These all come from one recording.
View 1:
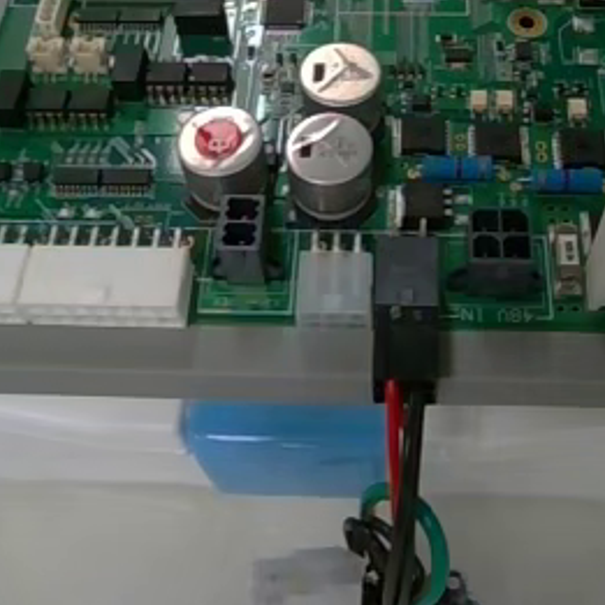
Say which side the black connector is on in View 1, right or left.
right

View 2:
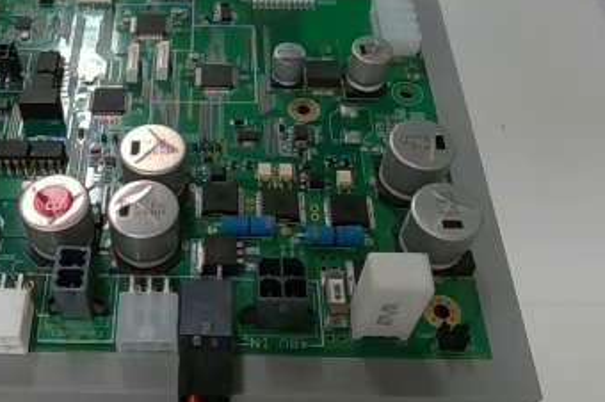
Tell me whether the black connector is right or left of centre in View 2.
left

